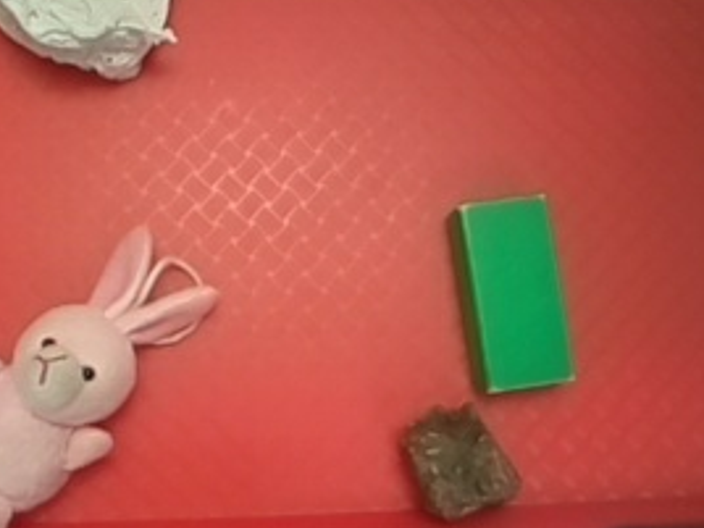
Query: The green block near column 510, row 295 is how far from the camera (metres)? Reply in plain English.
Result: About 0.29 m.
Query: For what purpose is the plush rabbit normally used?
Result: It is normally used as a soft toy for play or comfort.
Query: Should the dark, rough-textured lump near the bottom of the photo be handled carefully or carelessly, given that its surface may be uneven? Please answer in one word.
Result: Carefully
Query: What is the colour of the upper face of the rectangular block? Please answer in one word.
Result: Green
